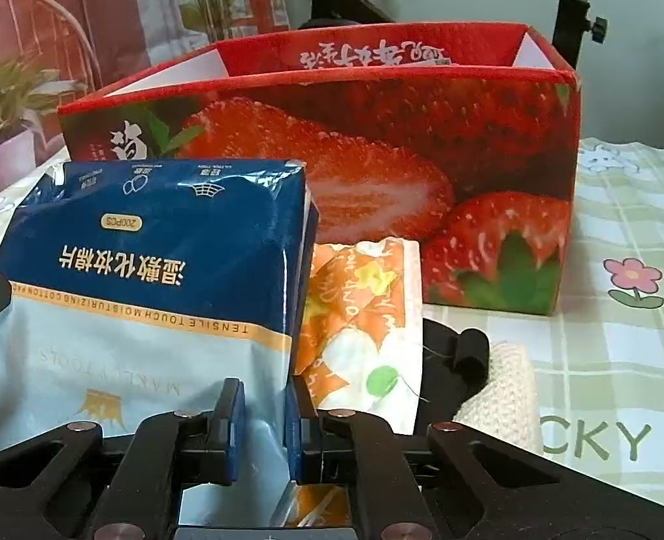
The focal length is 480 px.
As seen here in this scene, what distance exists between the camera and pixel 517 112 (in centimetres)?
19.6

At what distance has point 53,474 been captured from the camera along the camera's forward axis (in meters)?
0.062

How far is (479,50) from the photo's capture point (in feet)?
1.245

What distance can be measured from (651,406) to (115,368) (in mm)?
225

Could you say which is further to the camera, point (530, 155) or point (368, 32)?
point (368, 32)

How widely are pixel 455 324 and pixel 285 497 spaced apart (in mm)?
154

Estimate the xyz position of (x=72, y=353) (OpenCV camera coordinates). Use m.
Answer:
(-0.091, 0.030, 0.153)

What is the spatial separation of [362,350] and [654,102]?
1.252 meters

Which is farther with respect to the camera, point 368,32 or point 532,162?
point 368,32

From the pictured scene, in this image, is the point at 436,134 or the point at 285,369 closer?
the point at 285,369

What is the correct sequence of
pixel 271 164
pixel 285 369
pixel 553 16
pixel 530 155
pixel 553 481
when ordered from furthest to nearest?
1. pixel 553 16
2. pixel 530 155
3. pixel 271 164
4. pixel 285 369
5. pixel 553 481

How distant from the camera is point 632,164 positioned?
41.4 centimetres

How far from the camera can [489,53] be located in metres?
0.378

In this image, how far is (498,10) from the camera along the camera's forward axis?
1109 mm

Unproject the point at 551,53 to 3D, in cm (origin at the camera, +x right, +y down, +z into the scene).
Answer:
(13.2, -12.4, 24.4)

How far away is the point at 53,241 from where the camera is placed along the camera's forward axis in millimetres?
167

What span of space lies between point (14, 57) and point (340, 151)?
640 mm

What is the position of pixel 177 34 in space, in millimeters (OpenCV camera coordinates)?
(-280, -451, 816)

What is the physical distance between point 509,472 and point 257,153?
20.9 cm

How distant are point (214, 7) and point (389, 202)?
0.840 metres

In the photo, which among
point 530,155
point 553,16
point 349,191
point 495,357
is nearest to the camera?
point 495,357

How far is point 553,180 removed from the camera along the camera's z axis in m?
0.207

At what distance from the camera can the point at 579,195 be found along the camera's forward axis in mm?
365
